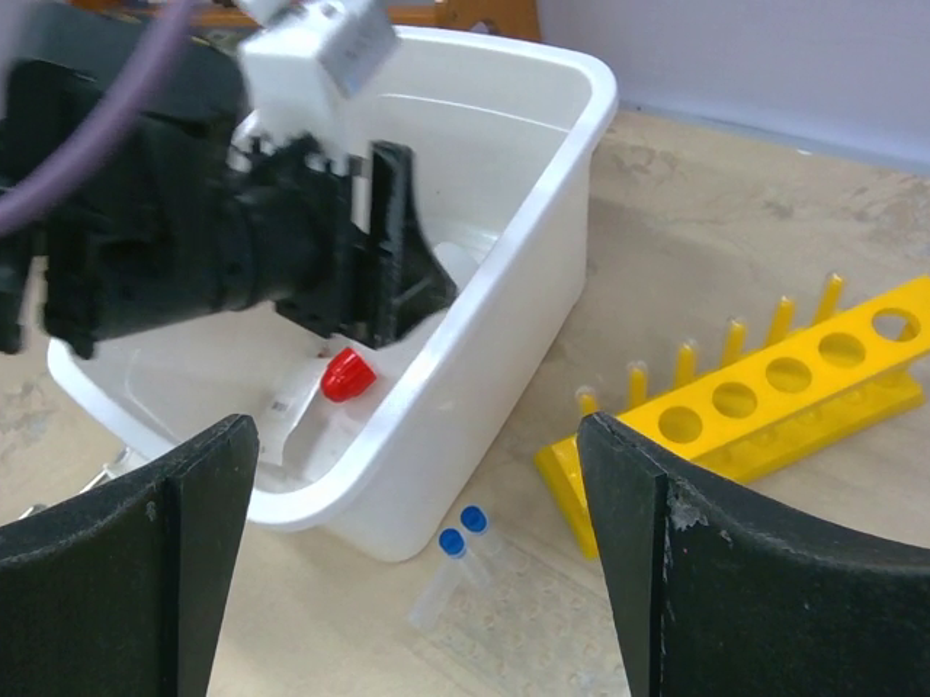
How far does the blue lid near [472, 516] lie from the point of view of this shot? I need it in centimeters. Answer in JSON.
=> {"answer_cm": 34.3}
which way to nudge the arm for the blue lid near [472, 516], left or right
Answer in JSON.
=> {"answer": "right"}
